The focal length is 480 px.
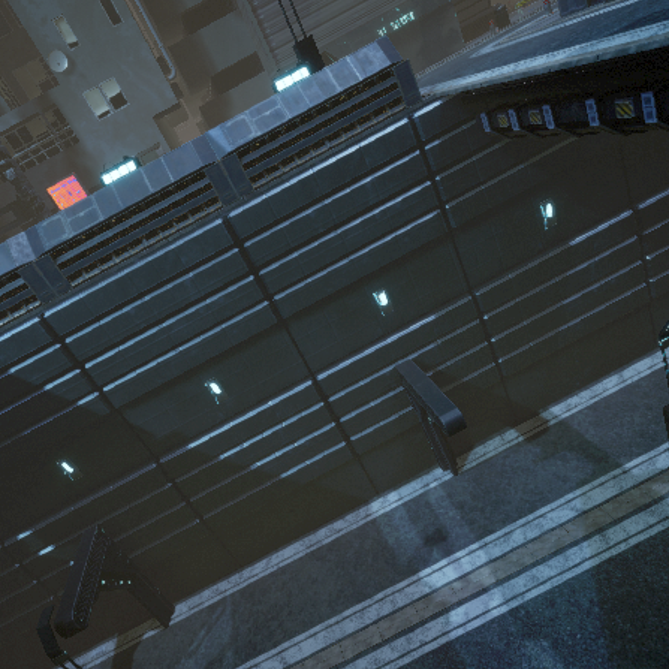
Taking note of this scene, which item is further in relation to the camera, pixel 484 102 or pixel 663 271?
pixel 663 271

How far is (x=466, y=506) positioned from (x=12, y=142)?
26.2 metres

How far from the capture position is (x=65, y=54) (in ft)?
69.1

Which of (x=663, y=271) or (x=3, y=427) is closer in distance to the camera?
(x=3, y=427)

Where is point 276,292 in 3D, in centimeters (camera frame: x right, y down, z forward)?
(-184, -129, 1460)

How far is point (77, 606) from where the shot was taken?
515 inches

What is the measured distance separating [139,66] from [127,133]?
122 inches

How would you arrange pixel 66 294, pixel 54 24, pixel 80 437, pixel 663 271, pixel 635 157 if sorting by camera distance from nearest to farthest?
pixel 66 294 → pixel 80 437 → pixel 635 157 → pixel 663 271 → pixel 54 24

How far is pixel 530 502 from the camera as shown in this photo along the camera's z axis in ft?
52.3

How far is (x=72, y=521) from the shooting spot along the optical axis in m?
15.6

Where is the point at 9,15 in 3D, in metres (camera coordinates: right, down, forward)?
(-16.84, -16.49, 23.43)

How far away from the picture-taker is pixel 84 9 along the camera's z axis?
2067cm

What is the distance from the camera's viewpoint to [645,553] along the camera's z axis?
13380mm

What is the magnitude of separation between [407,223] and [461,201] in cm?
174

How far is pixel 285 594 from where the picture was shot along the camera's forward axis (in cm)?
1660

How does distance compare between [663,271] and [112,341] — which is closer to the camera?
[112,341]

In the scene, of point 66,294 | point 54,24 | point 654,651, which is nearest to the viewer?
point 654,651

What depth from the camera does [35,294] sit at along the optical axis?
519 inches

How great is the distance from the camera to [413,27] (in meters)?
23.3

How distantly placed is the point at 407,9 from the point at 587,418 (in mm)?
19698

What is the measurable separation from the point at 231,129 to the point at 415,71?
1460cm

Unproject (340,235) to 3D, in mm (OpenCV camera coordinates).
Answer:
(125, -2964, 14402)

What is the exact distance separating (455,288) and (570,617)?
9631 millimetres
